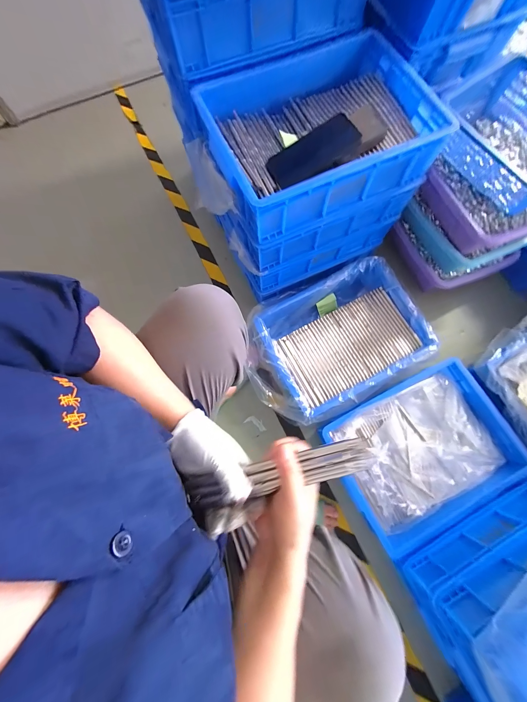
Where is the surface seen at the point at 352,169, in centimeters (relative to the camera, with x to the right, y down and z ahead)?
(15.3, -31.1, 44.2)

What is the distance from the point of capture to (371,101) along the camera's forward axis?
51.1 centimetres

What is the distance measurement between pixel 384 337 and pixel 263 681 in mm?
686

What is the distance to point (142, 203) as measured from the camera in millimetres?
1030

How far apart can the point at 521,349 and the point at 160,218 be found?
1220mm

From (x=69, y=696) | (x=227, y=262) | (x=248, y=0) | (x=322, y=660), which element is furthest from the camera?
(x=227, y=262)

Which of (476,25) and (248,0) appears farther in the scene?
(476,25)

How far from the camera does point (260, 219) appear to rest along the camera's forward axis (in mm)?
460

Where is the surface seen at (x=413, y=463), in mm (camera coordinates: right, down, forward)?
(370, 278, 636)

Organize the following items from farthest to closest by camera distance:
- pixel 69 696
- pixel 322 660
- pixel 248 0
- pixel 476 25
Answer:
pixel 476 25
pixel 248 0
pixel 322 660
pixel 69 696

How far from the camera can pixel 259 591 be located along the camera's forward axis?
0.245m

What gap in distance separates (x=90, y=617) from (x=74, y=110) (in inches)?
62.63

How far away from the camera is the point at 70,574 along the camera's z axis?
13.6 cm

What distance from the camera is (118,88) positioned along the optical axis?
107.7cm

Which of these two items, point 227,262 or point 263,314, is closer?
point 263,314

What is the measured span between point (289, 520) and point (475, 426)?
0.662 meters

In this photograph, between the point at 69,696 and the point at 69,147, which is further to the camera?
the point at 69,147

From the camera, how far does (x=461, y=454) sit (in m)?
0.617

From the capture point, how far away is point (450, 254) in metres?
0.701

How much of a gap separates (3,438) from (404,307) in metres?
0.798

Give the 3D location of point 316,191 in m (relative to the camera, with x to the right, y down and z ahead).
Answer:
(0.094, -0.283, 0.457)

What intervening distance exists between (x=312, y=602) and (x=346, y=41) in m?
0.938

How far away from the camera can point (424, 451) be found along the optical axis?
647 mm
